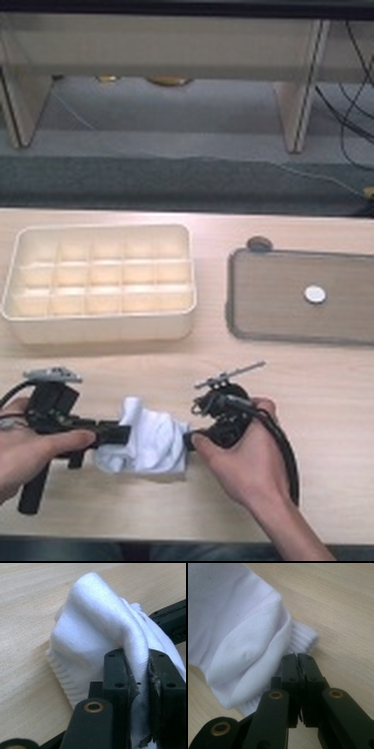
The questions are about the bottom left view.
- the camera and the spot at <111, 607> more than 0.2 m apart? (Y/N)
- N.
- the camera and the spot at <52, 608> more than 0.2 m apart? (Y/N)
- N.
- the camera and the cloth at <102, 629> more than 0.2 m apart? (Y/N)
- N.
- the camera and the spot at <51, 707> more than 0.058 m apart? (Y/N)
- Y.
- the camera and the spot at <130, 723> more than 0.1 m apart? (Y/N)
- N.
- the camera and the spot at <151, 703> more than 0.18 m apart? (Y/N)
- N.
